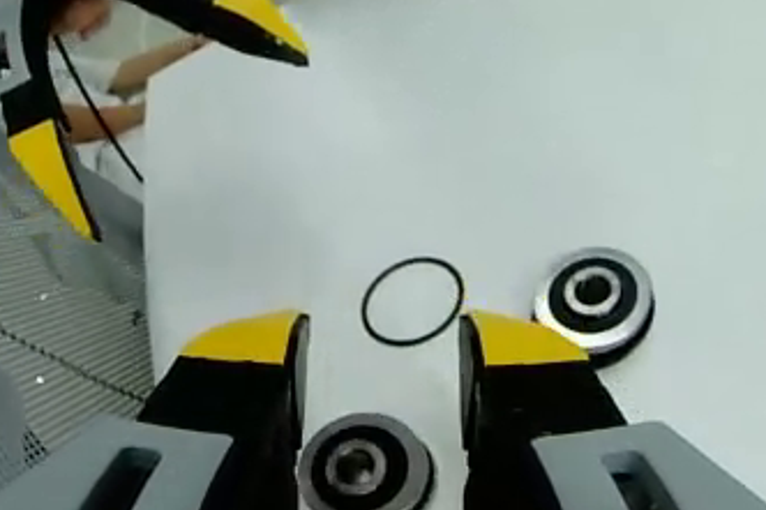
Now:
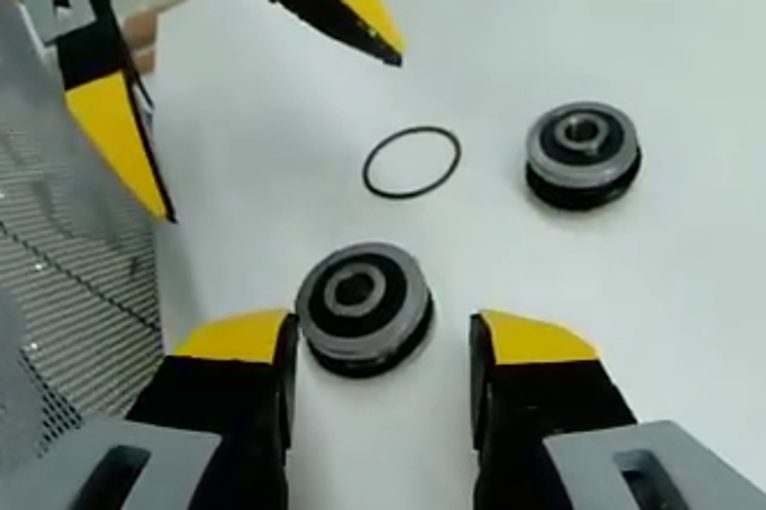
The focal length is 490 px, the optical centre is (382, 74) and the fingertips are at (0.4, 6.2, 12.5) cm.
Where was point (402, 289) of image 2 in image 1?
[403, 464]
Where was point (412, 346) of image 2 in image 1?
out of view
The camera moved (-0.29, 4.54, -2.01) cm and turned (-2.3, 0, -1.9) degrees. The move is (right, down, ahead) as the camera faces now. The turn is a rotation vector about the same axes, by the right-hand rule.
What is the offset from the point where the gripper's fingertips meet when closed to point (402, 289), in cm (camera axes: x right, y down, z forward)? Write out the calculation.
Match in image 1: (403, 464)
Lens distortion: too large to triangulate
Depth by eye ≈ 13.1 cm
Right of the camera ≈ 0.6 cm
Down from the camera ≈ 6.2 cm
Offset = (right, down, depth) - fingertips = (0.6, 6.2, 13.1) - (0.4, 6.2, 12.5) = (0.2, 0.0, 0.6) cm
If I closed now, would that point be between the fingertips? maybe
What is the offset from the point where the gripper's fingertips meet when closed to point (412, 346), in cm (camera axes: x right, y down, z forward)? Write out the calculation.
Match in image 1: out of view, so can't triangulate
Depth by eye ≈ 12.3 cm
Right of the camera ≈ 0.9 cm
Down from the camera ≈ 7.7 cm
Offset = (right, down, depth) - fingertips = (0.9, 7.7, 12.3) - (0.4, 6.2, 12.5) = (0.5, 1.5, -0.2) cm
If I closed now, would that point be between the fingertips? maybe
